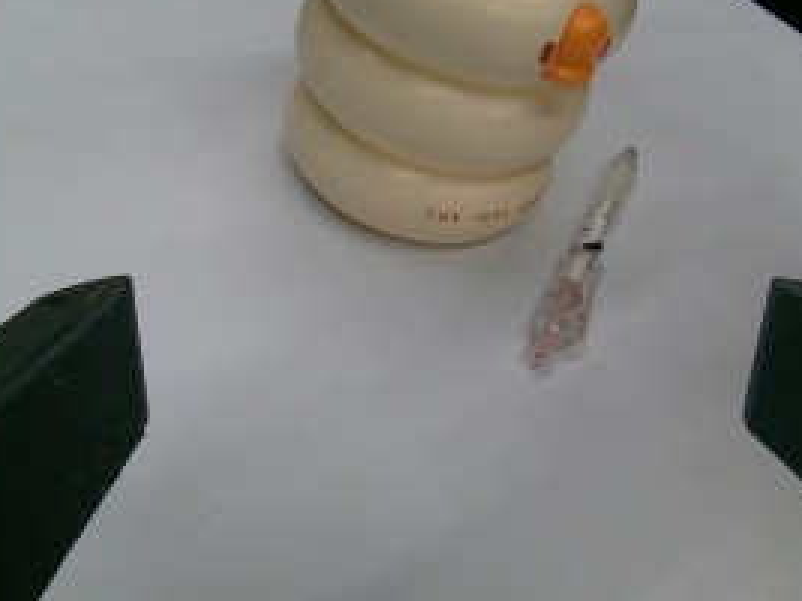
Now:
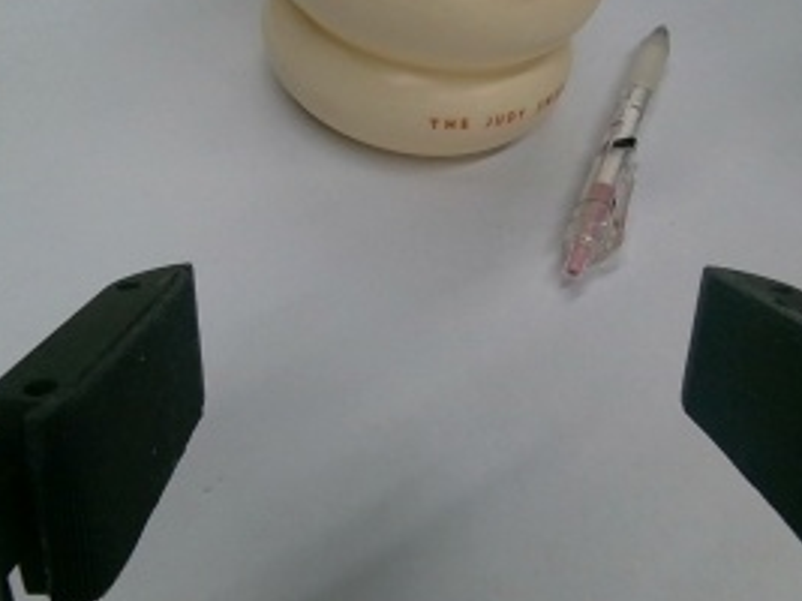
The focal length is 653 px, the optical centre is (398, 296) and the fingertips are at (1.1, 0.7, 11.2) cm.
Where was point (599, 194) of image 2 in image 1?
[567, 289]
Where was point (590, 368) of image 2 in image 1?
[551, 440]
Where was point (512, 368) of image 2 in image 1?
[482, 434]
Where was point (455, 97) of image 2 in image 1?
[448, 194]
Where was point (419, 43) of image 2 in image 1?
[421, 147]
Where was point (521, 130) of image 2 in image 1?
[503, 228]
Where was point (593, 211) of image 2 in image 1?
[561, 304]
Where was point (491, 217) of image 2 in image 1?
[471, 301]
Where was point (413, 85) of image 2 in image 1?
[411, 180]
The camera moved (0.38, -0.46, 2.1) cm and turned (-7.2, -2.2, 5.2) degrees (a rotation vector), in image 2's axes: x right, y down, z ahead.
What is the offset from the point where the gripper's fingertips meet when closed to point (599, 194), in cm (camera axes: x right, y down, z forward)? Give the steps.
In image 1: (567, 289)
Lens distortion: small
Corrected for the turn = (567, 289) rotated by (7.2, 2.2, -5.2) degrees = (591, 189)
Parallax in x = 591 − 599 = -8 px, too small to triangulate
Estimated depth ≈ 19.8 cm
Right of the camera = (x − centre x) × depth / focal length = (599 − 398) × 19.8 / 653 = 6.1 cm
Down from the camera = (y − centre y) × depth / focal length = (194 − 296) × 19.8 / 653 = -3.1 cm
Offset = (right, down, depth) − fingertips = (6.1, -3.1, 19.8) − (1.1, 0.7, 11.2) = (5.0, -3.8, 8.6) cm
Between the fingers? no
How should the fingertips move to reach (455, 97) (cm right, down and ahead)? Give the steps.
In image 1: (448, 194)
Lens distortion: small
Corrected for the turn = (448, 194) rotated by (7.2, 2.2, -5.2) degrees = (462, 102)
Parallax in x = 462 − 455 = 7 px, too small to triangulate
Estimated depth ≈ 18.2 cm
Right of the camera = (x − centre x) × depth / focal length = (455 − 398) × 18.2 / 653 = 1.6 cm
Down from the camera = (y − centre y) × depth / focal length = (97 − 296) × 18.2 / 653 = -5.5 cm
Offset = (right, down, depth) − fingertips = (1.6, -5.5, 18.2) − (1.1, 0.7, 11.2) = (0.5, -6.2, 7.0) cm
Between the fingers? no
